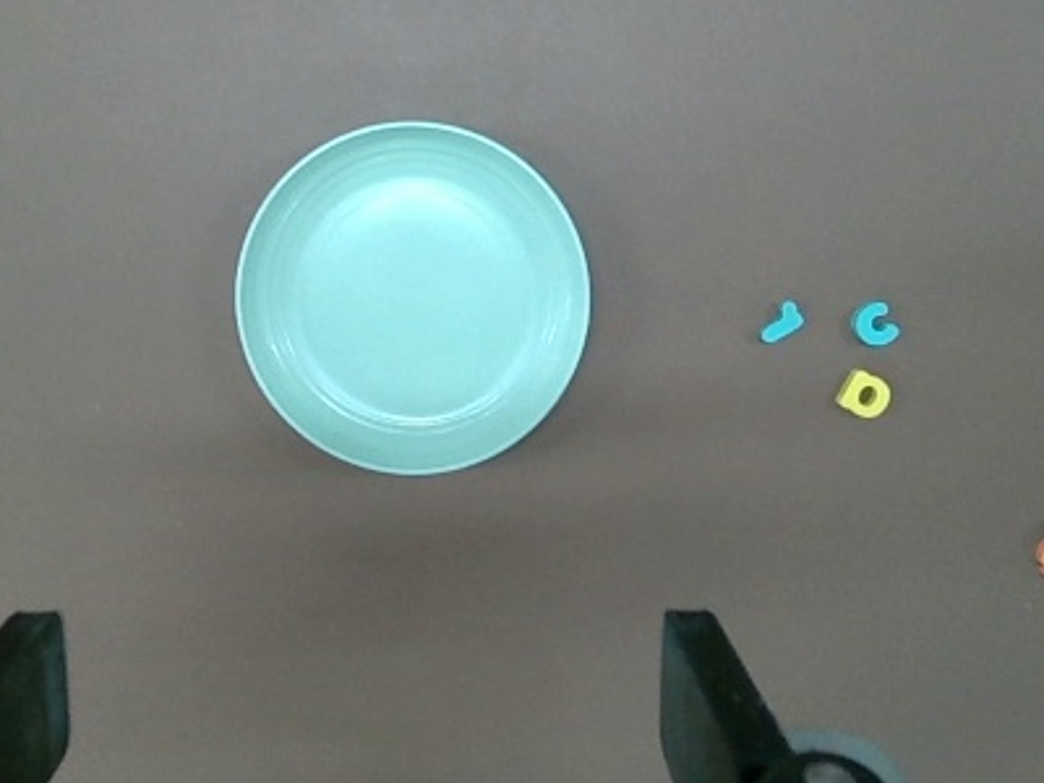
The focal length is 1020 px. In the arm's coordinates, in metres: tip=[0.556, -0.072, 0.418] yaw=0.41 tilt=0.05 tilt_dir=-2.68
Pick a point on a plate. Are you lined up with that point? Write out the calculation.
Plate: pixel (413, 285)
Spot straight below the gripper: (447, 294)
Offset right in the picture: about -0.019 m
Offset up in the picture: about 0.005 m
Picture right, in the arm's axes = (cos(yaw), sin(yaw)) = (cos(0.41), sin(0.41)) = (0.917, 0.399)
Picture up, in the arm's axes = (-sin(yaw), cos(yaw)) = (-0.399, 0.917)
Move = offset right * picture right + offset up * picture up = -0.019 * (0.917, 0.399) + 0.005 * (-0.399, 0.917) = (-0.019, -0.003) m
New position = tip + move = (0.556, -0.072) + (-0.019, -0.003) = (0.537, -0.075) m
Distance to move = sqrt((-0.019)^2 + (-0.003)^2) = 0.019 m
Lined up (within 0.02 m)? 0.019 < 0.02, so yes
